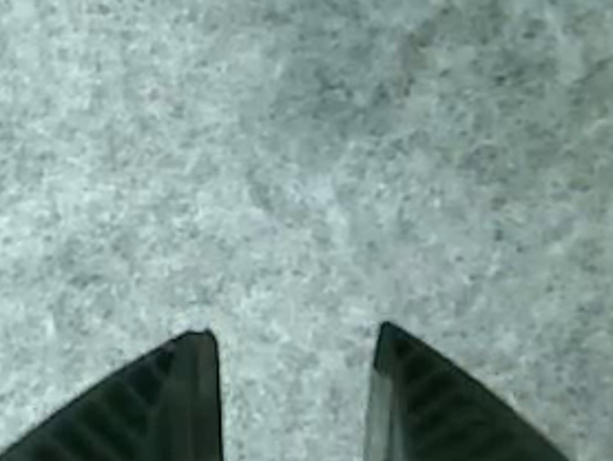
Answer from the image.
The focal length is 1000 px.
[request] Okay, the surface at column 507, row 435 versus the surface at column 450, row 125: which one's closer to the camera?
[reply] surface at column 507, row 435
[request] Camera distance of the surface at column 408, row 142, in centimetres?
[reply] 15.0
[request] Report the depth value at the surface at column 541, row 382. Measure in centimetres.
[reply] 17.1
[request] Guess how far the surface at column 450, row 353 is from the lens. Measure in centimetres.
[reply] 16.7
[request] Please report the distance between the lens and the surface at column 448, row 306. Measure in centimetres.
[reply] 16.3
[request] I need to know if the surface at column 567, row 448 is closer than 10 cm to the camera.
[reply] No
